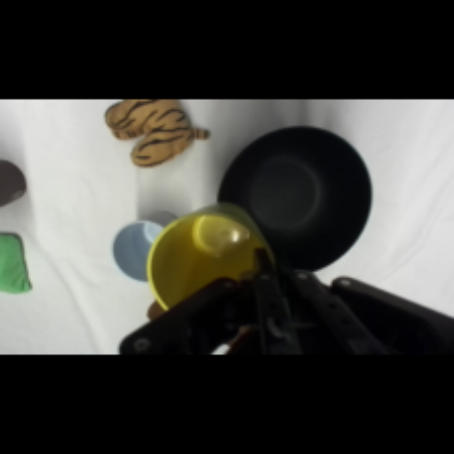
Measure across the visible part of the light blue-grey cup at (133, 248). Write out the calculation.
Physical span ≈ 7.2 cm
Endpoints: (126, 274), (142, 222)
Span in pixels = √((142 − 126)² + (274 − 222)²) = 54 px
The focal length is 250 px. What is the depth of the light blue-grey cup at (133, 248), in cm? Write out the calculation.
Distance from the camera = focal length × physical span / span in pixels = 250 × 7.2 / 54 = 33.3 cm
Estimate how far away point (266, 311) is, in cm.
8.7
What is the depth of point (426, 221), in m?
0.346
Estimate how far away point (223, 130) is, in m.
0.314
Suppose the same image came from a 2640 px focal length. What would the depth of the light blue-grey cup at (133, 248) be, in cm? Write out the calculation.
Distance from the camera = focal length × physical span / span in pixels = 2640 × 7.2 / 54 = 352.0 cm
